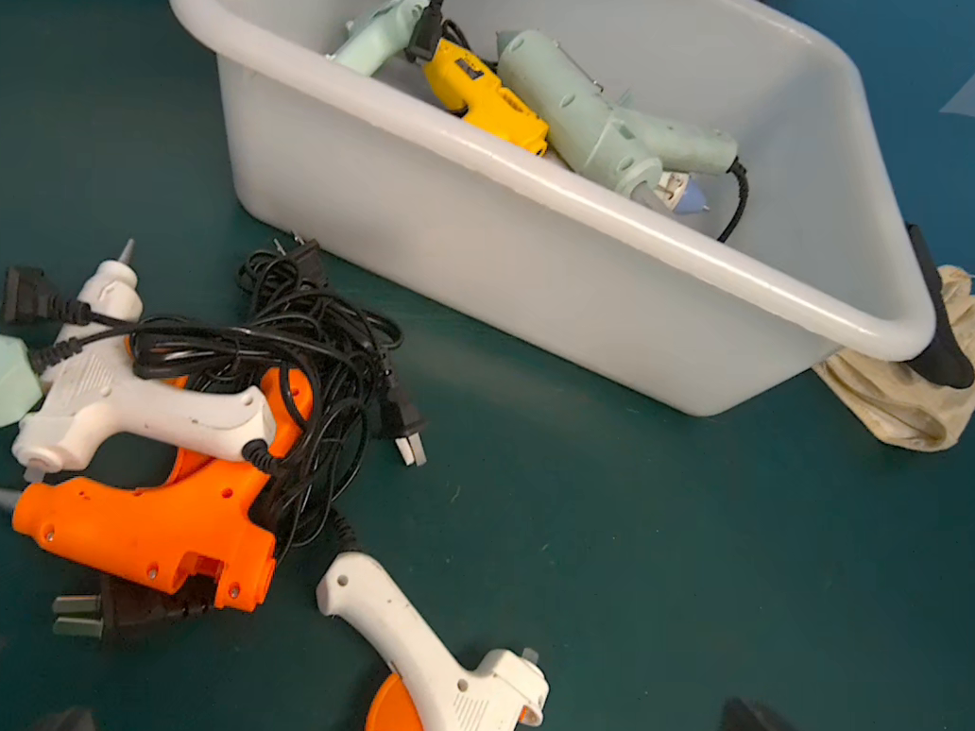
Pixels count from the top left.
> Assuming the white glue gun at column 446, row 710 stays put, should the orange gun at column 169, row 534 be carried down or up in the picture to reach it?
Down
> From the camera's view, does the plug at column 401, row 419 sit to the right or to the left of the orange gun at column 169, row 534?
Right
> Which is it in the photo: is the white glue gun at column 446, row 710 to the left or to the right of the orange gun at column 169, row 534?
Right
